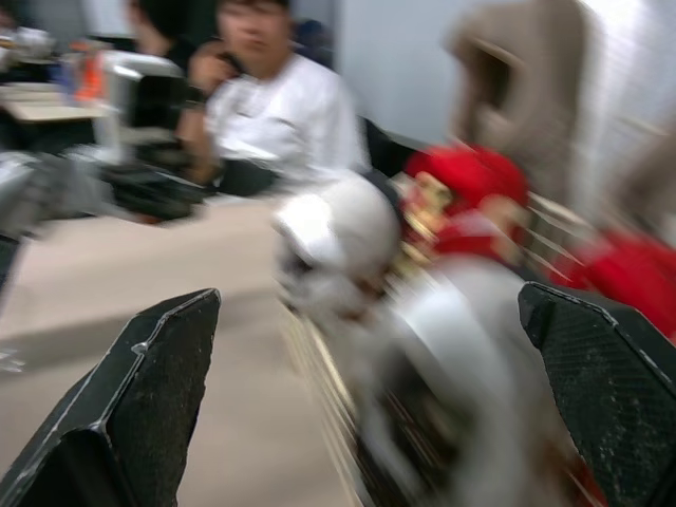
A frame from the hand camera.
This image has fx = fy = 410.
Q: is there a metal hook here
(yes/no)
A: no
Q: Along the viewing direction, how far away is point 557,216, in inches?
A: 8.7 in
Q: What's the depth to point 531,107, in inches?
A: 9.3 in
